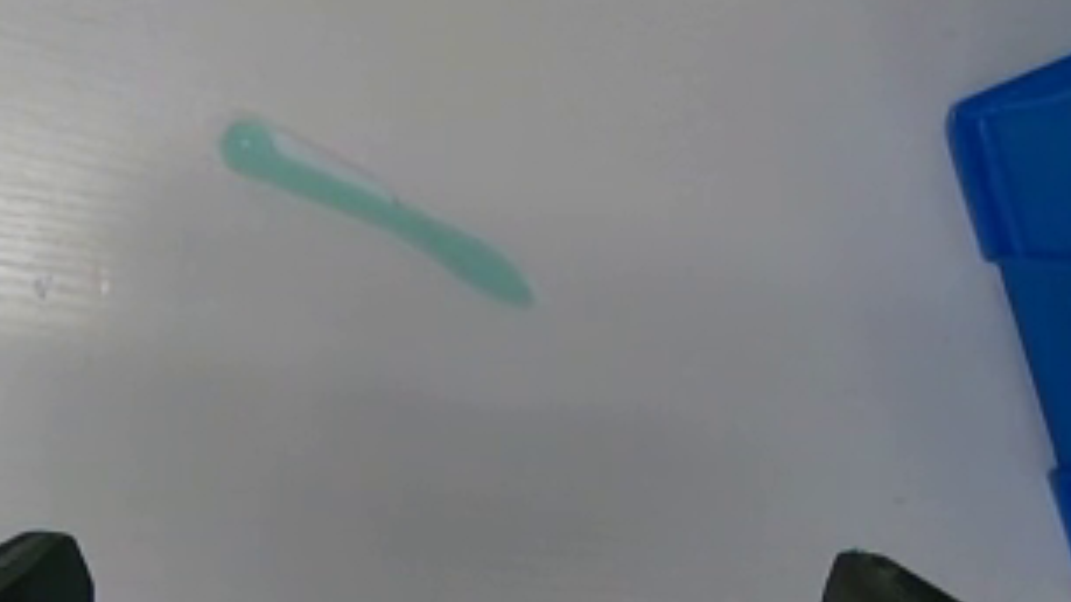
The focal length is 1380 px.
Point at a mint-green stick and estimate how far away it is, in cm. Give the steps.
Pixel: (376, 218)
Edges: (226, 133), (529, 286)
Apparent span = √((529 − 226)² + (286 − 133)²) = 339 px
Real span ≈ 10.2 cm
Depth = focal length × real span ÷ apparent span = 1380 × 10.2 ÷ 339 = 41.5 cm
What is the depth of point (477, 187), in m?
0.421
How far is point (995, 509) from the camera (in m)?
0.481
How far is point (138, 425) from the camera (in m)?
0.404
